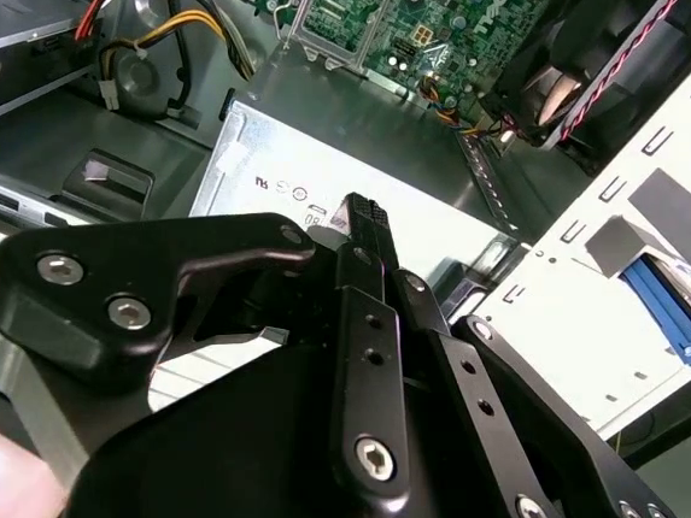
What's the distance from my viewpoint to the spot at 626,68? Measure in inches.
around 6.8 in

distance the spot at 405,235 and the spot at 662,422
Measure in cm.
around 198.9 cm

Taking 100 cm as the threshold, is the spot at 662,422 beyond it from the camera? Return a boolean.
true

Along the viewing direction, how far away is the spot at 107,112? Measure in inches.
around 12.9 in

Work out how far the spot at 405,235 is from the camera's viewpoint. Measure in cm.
around 21.9 cm

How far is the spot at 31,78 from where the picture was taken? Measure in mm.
around 250 mm

